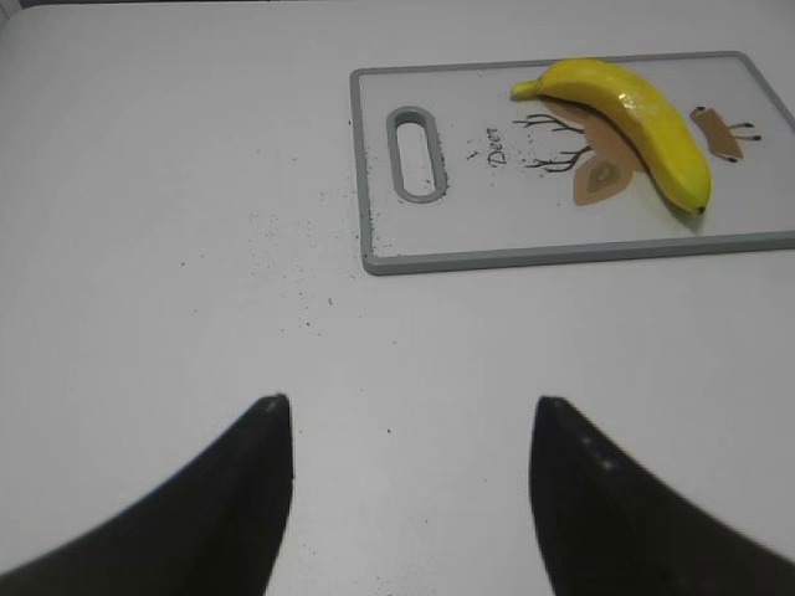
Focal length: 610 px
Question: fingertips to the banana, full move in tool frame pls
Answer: Right: 163 mm; up: 42 mm; forward: 391 mm

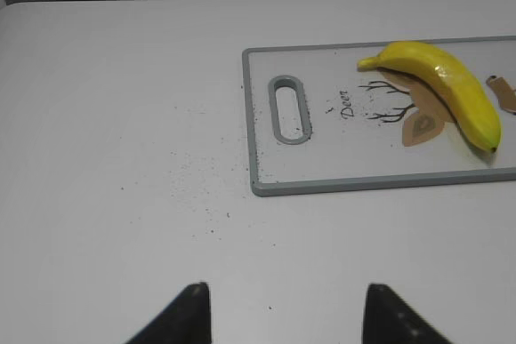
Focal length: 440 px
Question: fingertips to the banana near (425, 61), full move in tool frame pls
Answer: Right: 154 mm; up: 47 mm; forward: 399 mm

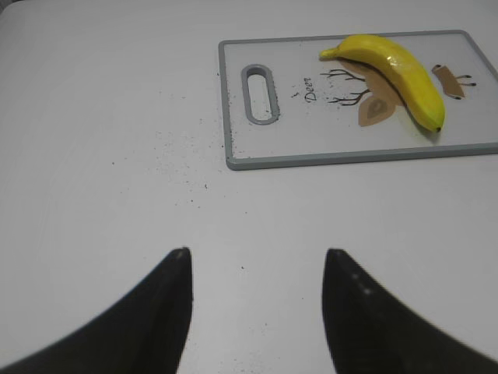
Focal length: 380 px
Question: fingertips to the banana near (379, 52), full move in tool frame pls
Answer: Right: 154 mm; up: 49 mm; forward: 398 mm

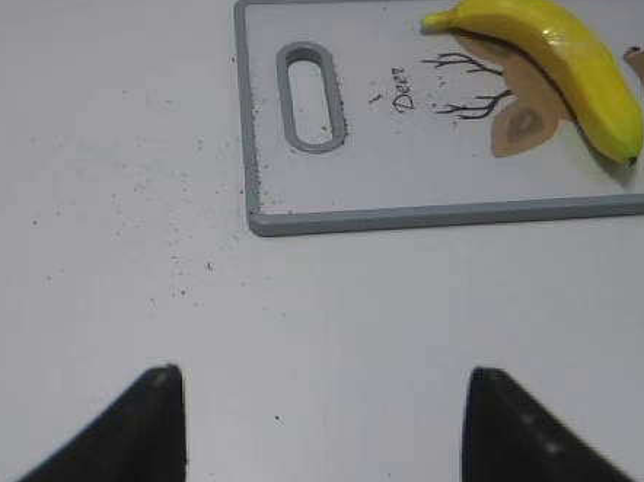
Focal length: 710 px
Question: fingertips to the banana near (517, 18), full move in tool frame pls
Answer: Right: 136 mm; up: 37 mm; forward: 411 mm

